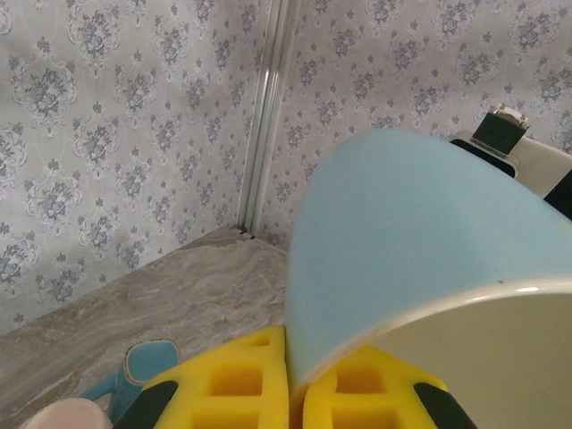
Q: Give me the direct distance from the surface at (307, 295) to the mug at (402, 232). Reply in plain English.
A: Taking depth into account, the surface at (307, 295) and the mug at (402, 232) are 2.3 cm apart.
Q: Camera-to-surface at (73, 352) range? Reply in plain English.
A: The distance between the lens and the surface at (73, 352) is 42.9 cm.
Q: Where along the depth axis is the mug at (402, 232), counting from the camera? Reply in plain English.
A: The mug at (402, 232) has a depth from the camera of 6.9 cm.
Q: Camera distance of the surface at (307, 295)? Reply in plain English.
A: The distance between the lens and the surface at (307, 295) is 7.2 cm.
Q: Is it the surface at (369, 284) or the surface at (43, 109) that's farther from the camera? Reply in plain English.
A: In this photo, of the surface at (369, 284) and the surface at (43, 109), the more distant one is the surface at (43, 109).
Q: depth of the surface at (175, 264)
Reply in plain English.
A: The distance between the camera and the surface at (175, 264) comes out to 63.1 cm.
